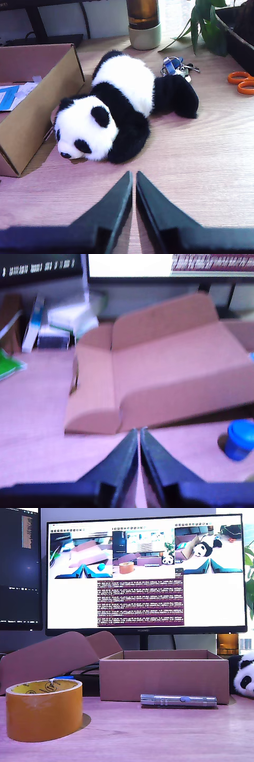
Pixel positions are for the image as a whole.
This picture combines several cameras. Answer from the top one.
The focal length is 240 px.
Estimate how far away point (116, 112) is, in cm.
26.8
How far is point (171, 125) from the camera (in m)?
0.30
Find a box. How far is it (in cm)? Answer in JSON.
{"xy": [26, 127], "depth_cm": 26.9}
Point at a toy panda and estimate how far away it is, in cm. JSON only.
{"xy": [116, 111], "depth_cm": 26.8}
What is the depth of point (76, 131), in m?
0.25
